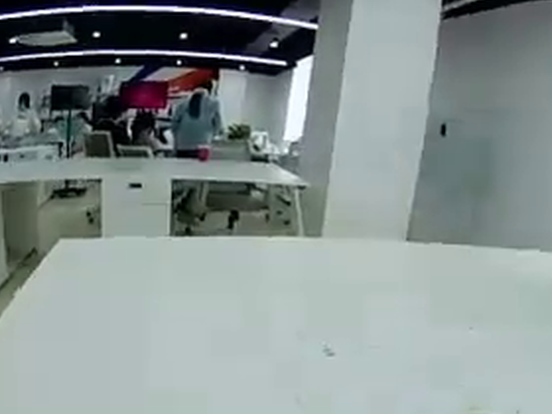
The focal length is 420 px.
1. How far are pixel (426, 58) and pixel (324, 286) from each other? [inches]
approximately 97.3 in
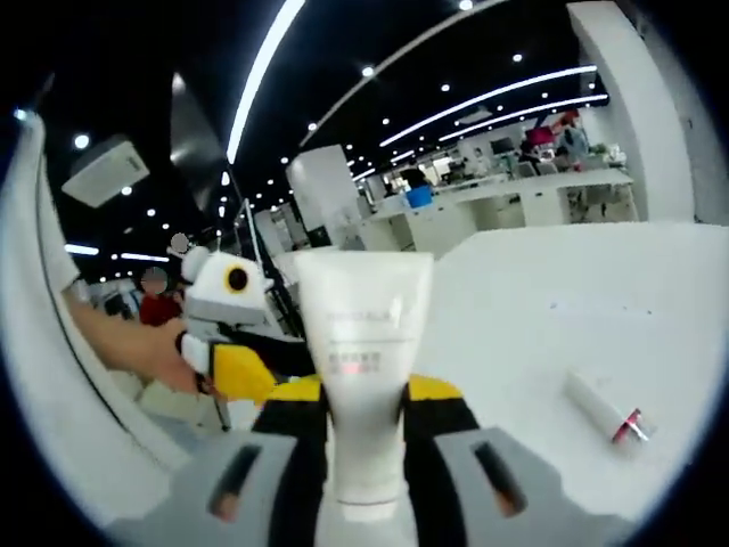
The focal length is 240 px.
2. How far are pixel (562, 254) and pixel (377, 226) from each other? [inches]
approximately 132.4 in
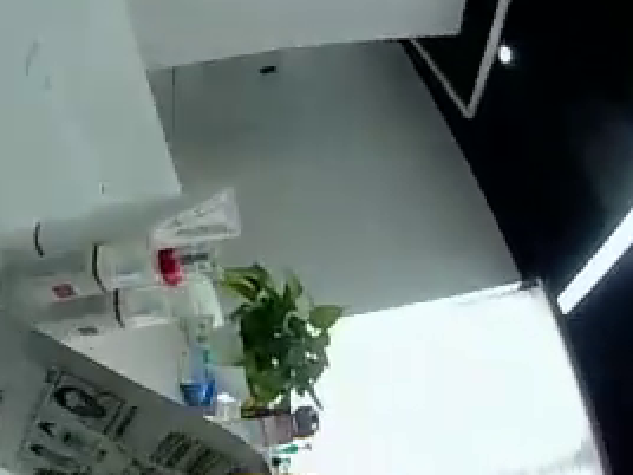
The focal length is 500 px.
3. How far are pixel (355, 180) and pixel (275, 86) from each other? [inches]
approximately 39.5 in
